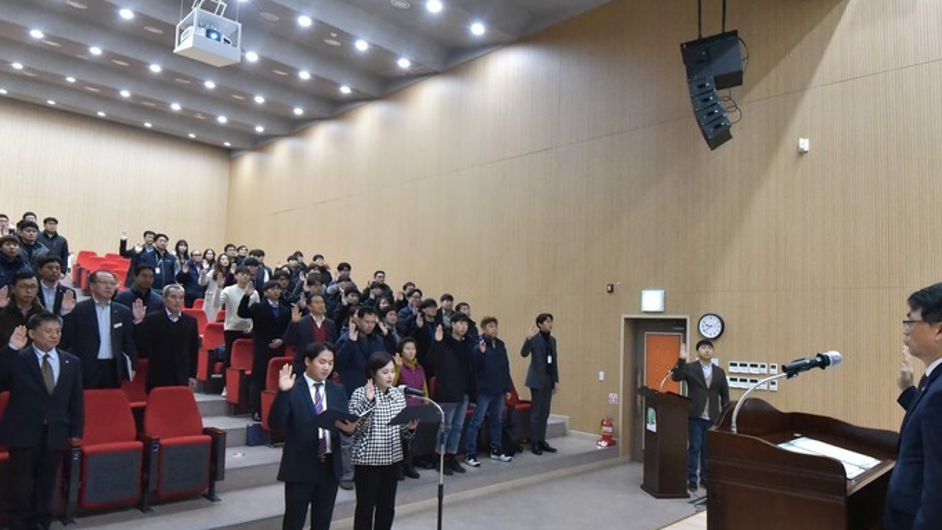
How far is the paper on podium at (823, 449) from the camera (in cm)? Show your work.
Edge pixels: (781, 443), (868, 470)
Physical size ≈ 32.8 cm
Apparent size = √((868 - 781)² + (470 - 443)²) = 91 px
Focal length ≈ 630 px
Depth = focal length × physical size / apparent size = 630 × 32.8 / 91 = 227.1 cm
